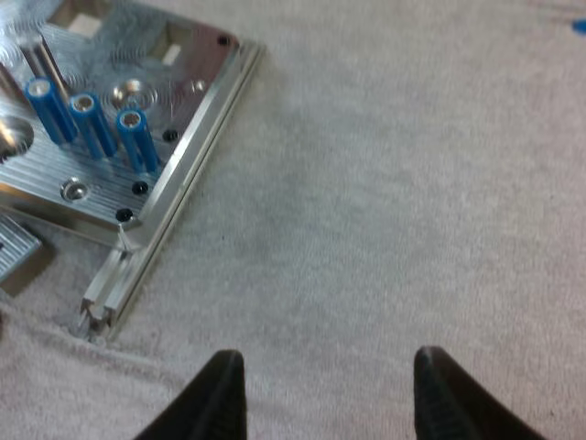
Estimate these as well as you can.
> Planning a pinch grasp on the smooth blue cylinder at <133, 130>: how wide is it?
It's about 0.018 meters across.
